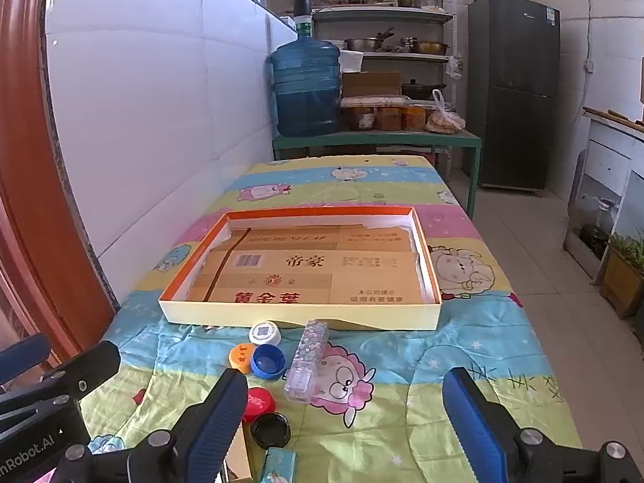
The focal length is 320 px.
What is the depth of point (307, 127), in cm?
110.6
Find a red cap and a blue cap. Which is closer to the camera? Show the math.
Red cap: pixel (259, 401), depth ≈ 23.7 cm
Blue cap: pixel (267, 361), depth ≈ 27.2 cm
Compare the depths: 23.7 < 27.2
Answer: red cap
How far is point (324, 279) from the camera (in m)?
0.378
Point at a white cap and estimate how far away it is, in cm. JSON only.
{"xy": [265, 333], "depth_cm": 29.8}
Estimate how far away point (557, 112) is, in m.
1.741
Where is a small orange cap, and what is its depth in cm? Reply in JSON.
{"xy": [239, 356], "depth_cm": 27.7}
